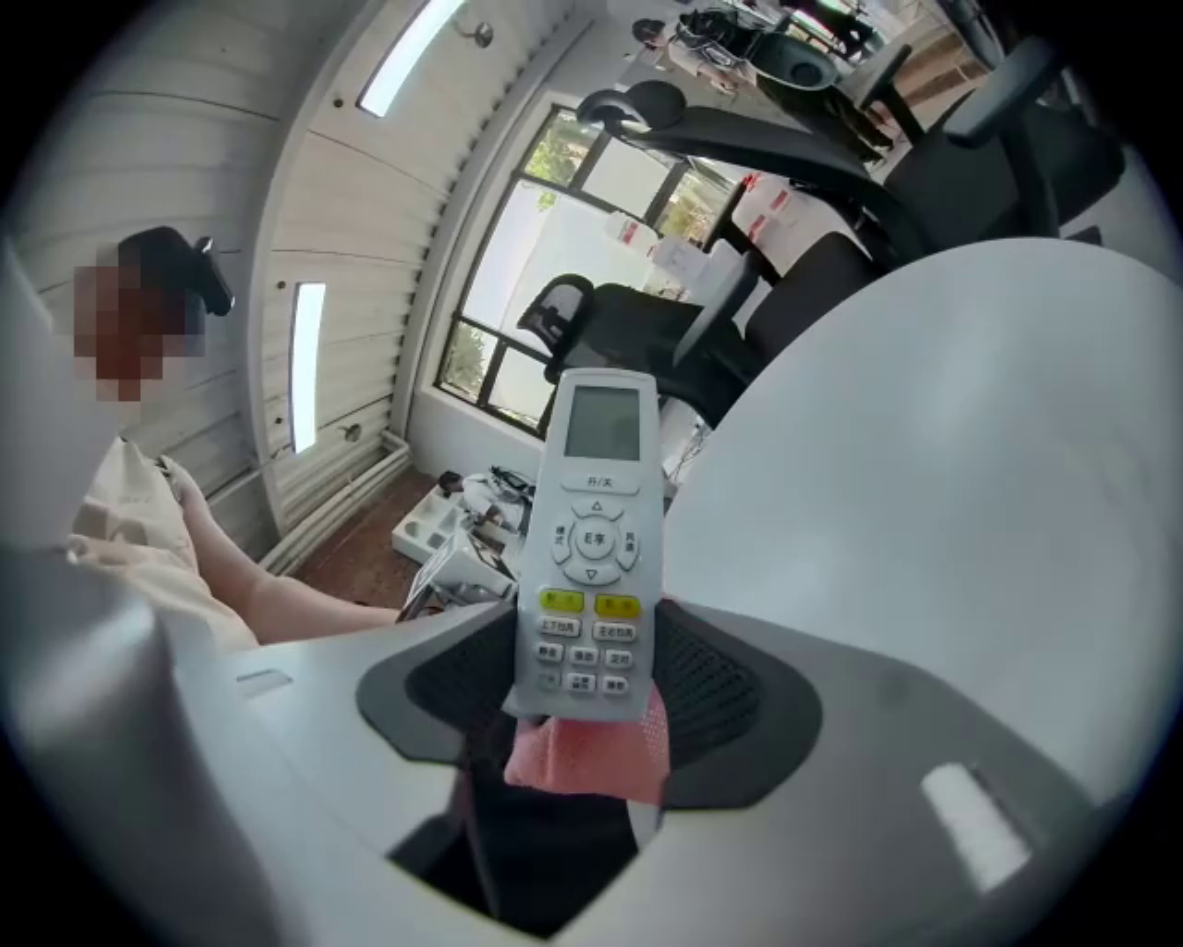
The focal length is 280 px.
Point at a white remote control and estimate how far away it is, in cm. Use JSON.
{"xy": [588, 592], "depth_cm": 9.4}
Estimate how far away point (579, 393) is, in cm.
11.7
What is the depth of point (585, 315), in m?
0.848
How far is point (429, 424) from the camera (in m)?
3.422
